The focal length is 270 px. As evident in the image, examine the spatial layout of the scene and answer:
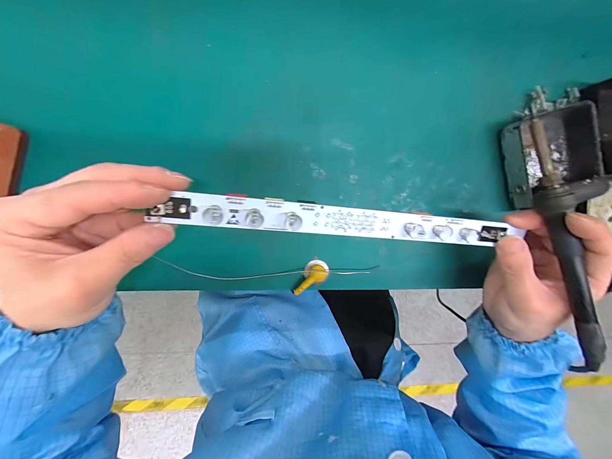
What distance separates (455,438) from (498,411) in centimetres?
6.2

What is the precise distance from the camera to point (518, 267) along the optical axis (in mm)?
218

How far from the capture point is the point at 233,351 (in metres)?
0.38

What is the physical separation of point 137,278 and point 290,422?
7.78 inches

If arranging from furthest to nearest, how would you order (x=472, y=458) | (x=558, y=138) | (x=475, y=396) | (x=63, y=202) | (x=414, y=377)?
(x=414, y=377)
(x=475, y=396)
(x=558, y=138)
(x=472, y=458)
(x=63, y=202)

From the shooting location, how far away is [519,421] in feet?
0.93

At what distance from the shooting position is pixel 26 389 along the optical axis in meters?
0.16

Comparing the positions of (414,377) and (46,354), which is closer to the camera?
(46,354)

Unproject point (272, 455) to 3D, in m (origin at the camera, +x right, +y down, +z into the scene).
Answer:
(-0.028, 0.194, 0.232)

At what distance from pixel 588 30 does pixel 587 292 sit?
0.28 meters

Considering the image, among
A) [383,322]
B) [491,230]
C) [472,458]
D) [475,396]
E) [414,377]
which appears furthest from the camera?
[414,377]

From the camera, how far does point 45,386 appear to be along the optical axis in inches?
6.44

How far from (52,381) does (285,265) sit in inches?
7.28

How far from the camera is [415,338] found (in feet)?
3.57

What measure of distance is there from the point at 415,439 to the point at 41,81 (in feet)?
1.78

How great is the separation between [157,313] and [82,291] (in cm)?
96.3

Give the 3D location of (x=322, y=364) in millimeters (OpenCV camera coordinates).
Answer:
(23, 189, 380)

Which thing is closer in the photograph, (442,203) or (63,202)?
(63,202)

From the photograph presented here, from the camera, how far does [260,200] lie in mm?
178

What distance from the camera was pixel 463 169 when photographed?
27.8cm

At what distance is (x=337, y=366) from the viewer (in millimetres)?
380

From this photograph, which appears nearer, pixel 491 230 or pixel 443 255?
pixel 491 230

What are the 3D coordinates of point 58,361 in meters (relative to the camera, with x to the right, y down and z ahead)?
(-0.156, 0.083, 0.170)
